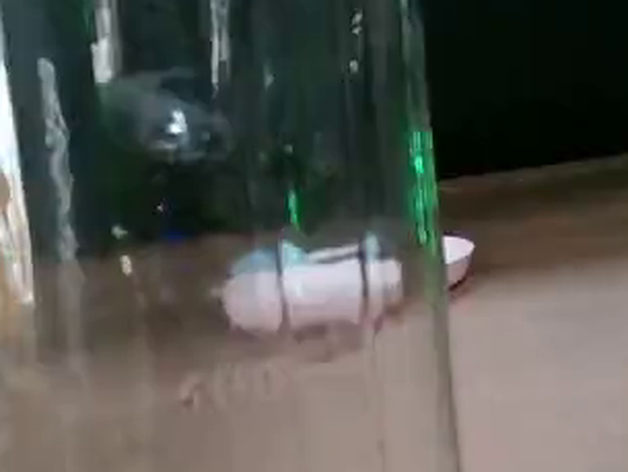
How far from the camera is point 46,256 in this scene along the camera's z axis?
0.339 feet

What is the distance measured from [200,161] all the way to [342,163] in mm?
19

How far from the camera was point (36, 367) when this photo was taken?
10.3cm

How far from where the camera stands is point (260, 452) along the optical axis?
0.107 meters

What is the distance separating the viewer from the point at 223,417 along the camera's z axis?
10.6 cm

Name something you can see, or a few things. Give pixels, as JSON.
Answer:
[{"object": "upright glass jar", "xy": [190, 351]}]

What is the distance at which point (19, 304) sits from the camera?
0.103 metres

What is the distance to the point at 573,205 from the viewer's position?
840mm

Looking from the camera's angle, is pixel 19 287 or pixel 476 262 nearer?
pixel 19 287

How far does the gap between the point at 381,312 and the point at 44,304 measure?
4.6 cm

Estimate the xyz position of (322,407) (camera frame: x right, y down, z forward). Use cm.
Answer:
(0.1, 2.4, 11.1)

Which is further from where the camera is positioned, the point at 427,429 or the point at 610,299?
the point at 610,299

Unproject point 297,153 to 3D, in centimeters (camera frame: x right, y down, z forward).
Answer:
(-0.2, -1.0, 10.7)

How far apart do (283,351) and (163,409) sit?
18 millimetres

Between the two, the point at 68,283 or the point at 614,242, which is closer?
the point at 68,283

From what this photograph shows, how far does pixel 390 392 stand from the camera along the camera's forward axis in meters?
0.115

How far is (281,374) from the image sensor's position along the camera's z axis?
0.108 m

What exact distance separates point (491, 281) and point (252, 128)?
454mm
